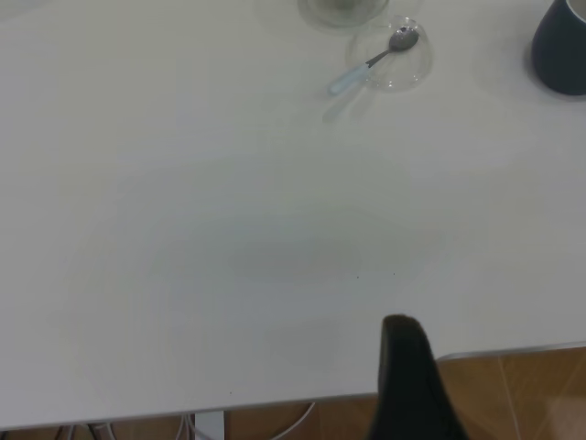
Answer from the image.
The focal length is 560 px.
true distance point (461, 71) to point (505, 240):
0.190 m
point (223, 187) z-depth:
0.531 m
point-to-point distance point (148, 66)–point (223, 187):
0.171 m
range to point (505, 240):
0.498 m
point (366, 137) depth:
0.549 m
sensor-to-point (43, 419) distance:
0.449 m
